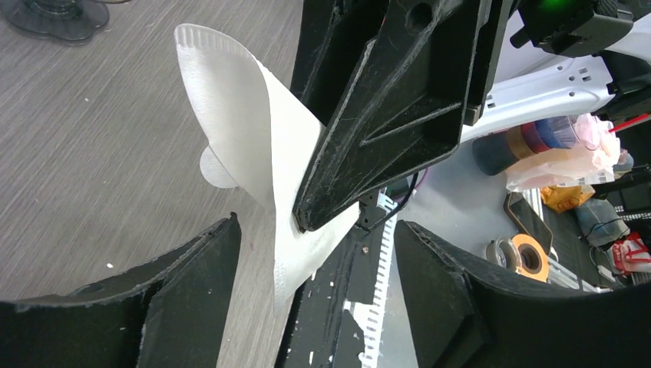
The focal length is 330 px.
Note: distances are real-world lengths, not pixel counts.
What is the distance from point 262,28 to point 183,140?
0.240 m

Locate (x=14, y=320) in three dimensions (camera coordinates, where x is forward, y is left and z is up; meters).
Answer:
(0.042, 0.040, -0.017)

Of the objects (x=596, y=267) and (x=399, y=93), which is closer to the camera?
(x=399, y=93)

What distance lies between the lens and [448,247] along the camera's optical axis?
0.339 ft

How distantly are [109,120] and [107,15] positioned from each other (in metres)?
0.132

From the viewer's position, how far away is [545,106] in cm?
38.6

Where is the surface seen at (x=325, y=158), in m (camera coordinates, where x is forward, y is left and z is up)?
(0.117, 0.000, 0.009)

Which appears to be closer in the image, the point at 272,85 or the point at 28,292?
the point at 272,85

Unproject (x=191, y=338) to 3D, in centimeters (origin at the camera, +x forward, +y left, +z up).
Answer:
(9.0, 3.7, -4.2)

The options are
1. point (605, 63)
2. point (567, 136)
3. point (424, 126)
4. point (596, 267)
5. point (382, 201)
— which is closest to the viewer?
point (424, 126)

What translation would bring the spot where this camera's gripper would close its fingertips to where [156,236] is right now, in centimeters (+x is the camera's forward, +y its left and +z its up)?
(18.5, 16.9, -3.4)

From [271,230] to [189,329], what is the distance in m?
0.320

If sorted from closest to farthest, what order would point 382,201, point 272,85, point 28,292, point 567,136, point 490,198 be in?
point 272,85 → point 28,292 → point 382,201 → point 567,136 → point 490,198

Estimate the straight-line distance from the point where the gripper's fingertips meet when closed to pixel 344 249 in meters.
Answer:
0.314

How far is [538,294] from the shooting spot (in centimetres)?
5.8

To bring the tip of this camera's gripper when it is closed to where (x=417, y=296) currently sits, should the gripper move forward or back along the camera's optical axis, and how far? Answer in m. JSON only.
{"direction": "back", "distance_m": 0.036}

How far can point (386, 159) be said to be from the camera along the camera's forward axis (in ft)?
0.456

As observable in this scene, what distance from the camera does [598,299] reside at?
43mm

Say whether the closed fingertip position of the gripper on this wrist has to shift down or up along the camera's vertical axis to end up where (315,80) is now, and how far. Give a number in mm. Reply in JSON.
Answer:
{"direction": "up", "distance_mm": 59}

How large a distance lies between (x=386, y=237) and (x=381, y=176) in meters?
0.382

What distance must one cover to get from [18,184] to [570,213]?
368.9 cm

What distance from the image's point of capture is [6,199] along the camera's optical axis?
0.281 metres

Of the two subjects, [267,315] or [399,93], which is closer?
[399,93]

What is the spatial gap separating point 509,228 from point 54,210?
76.8cm

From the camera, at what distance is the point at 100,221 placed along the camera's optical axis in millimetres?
313

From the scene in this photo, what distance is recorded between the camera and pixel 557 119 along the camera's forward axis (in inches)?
24.24

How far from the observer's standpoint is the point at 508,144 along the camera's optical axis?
674 mm
